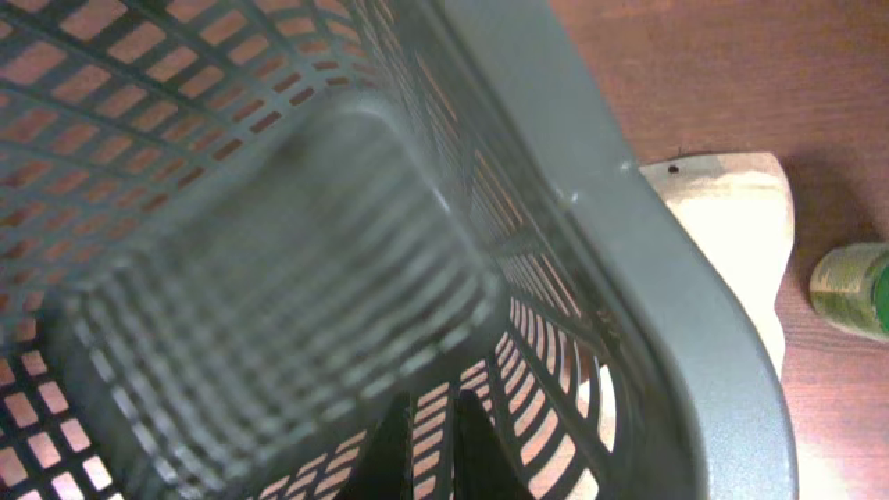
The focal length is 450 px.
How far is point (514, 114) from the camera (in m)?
0.089
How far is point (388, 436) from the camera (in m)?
0.072
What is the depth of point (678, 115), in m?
0.345
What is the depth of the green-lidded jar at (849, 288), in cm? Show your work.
True size: about 6.0 cm
Endpoints: (849, 246), (849, 332)
Apparent size = 332 - 246 = 86 px
Distance = focal length * true size / apparent size = 450 * 6.0 / 86 = 31.4 cm
